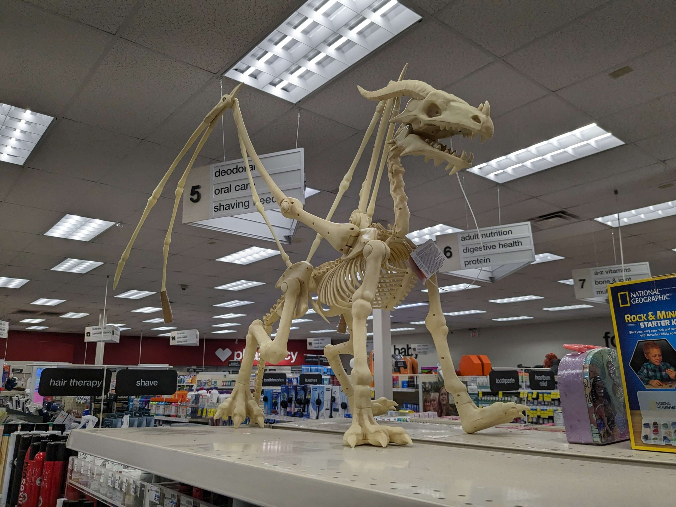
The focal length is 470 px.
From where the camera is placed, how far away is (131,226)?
6305 millimetres

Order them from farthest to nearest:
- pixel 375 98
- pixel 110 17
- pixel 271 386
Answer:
pixel 271 386 → pixel 110 17 → pixel 375 98

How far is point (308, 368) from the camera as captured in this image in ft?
28.9

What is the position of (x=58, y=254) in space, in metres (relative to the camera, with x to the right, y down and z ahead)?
(-4.49, 0.01, 7.62)

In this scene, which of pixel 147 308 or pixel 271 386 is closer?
pixel 271 386

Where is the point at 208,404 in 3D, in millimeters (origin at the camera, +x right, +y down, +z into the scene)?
(-1381, 1612, 5043)

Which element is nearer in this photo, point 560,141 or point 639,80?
point 639,80

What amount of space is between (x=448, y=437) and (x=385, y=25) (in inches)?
92.9

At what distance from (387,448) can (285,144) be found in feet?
10.8

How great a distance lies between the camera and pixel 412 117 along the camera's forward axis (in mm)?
1852

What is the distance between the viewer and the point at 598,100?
3660 mm

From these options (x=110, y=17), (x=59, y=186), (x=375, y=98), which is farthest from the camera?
(x=59, y=186)

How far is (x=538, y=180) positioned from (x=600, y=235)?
103 inches

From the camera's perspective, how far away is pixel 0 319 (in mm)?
14227

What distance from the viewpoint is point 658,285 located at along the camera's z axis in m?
1.32

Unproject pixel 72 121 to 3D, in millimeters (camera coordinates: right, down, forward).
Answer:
(-2163, -1074, 3861)

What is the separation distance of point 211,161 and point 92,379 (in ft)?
7.61

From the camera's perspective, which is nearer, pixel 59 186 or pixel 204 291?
pixel 59 186

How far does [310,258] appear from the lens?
2287 mm

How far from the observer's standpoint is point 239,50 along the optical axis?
3074 millimetres

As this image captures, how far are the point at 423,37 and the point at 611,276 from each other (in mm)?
5206

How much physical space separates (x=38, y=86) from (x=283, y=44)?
181cm

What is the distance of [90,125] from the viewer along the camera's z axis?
12.9 feet
